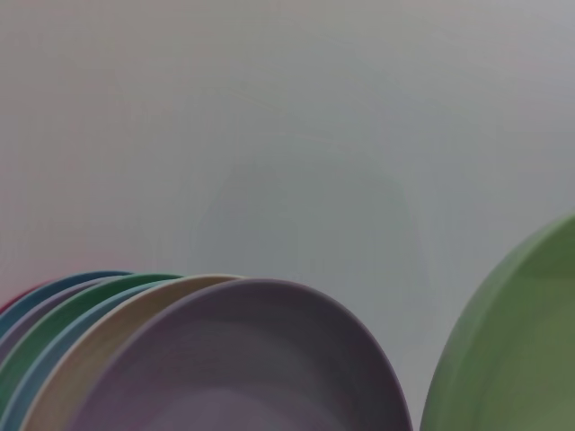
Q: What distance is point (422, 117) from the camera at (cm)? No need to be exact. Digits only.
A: 50
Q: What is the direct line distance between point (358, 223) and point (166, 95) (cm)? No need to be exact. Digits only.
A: 19
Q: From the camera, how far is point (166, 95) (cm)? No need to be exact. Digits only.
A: 42
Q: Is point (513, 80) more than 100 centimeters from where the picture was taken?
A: no
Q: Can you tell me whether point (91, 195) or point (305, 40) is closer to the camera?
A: point (91, 195)
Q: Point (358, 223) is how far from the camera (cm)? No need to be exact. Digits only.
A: 47
